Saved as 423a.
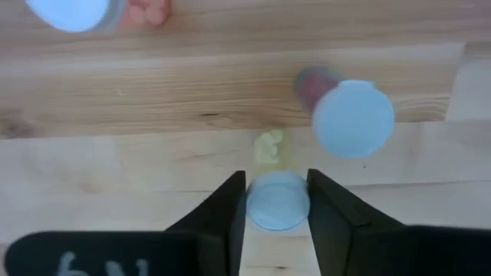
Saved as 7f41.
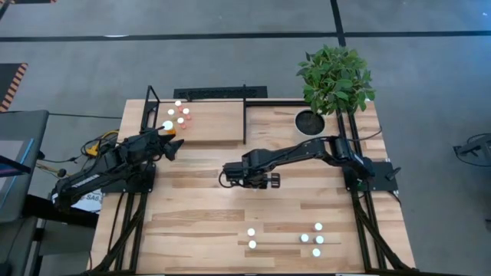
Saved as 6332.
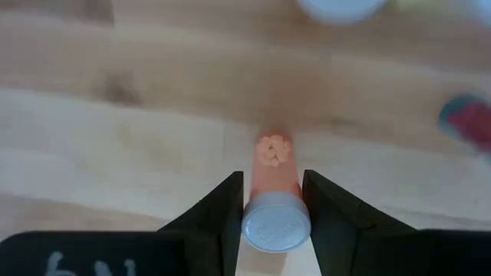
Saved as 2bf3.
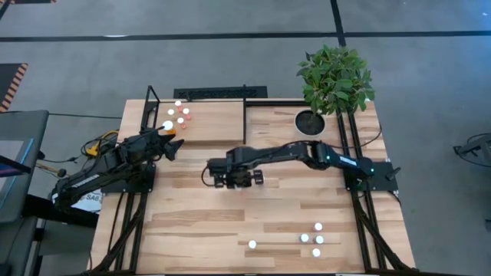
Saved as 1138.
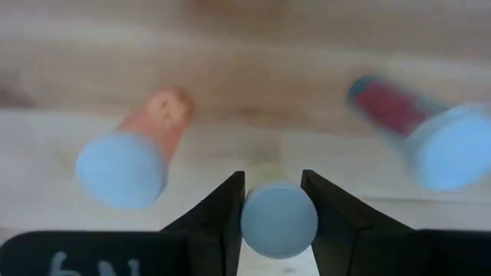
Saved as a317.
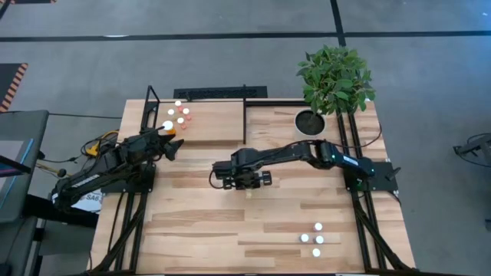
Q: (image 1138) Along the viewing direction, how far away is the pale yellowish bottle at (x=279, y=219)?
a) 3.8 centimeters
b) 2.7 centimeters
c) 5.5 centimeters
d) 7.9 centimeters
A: d
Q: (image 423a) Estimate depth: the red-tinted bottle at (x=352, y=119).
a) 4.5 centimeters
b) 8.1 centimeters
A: b
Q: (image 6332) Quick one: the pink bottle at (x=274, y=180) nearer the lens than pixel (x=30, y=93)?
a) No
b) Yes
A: b
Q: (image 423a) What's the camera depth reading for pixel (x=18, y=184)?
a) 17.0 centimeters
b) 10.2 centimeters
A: a
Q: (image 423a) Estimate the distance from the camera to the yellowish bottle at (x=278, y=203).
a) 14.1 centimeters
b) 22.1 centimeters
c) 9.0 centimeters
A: c
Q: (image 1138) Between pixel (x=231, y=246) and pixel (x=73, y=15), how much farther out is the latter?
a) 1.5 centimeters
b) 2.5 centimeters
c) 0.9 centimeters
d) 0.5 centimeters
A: b
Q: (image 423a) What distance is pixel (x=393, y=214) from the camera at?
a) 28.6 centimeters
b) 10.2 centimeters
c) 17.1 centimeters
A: c
